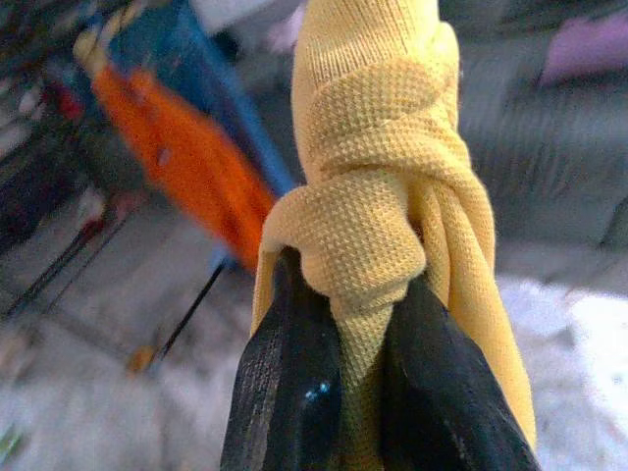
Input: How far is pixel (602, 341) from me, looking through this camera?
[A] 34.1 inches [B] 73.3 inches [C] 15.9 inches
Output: A
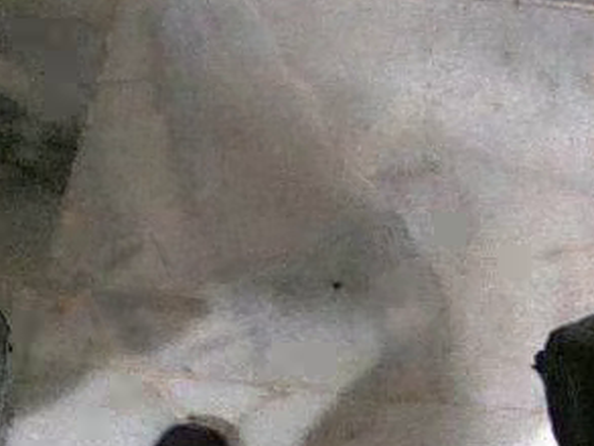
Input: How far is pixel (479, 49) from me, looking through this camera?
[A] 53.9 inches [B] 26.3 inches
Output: B
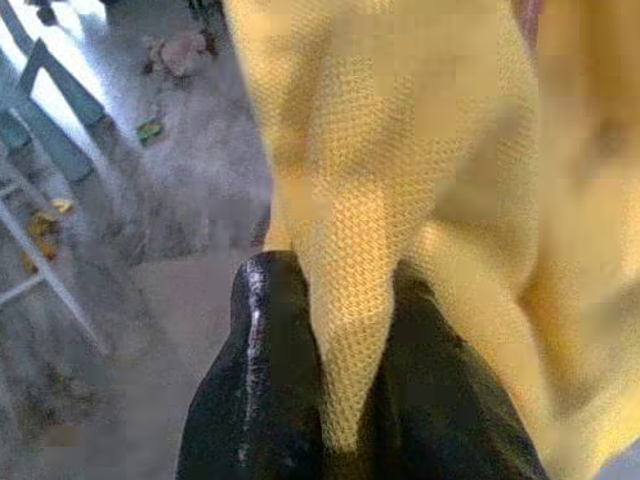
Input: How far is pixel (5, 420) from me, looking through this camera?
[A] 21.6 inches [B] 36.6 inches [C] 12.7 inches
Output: B
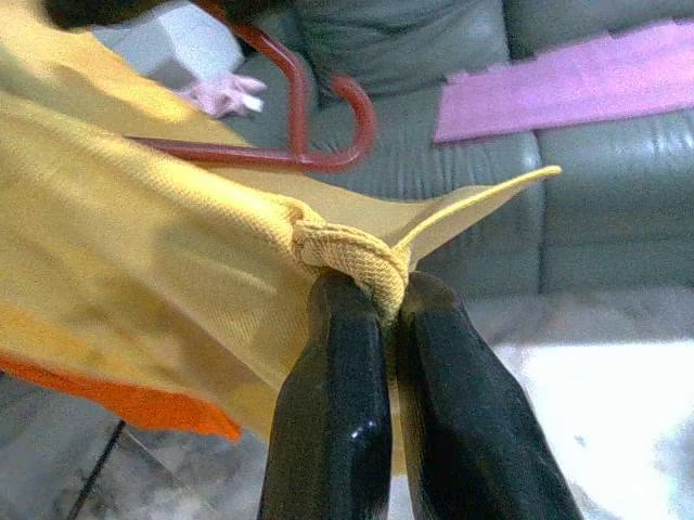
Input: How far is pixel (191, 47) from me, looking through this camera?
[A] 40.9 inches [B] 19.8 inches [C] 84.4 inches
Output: A
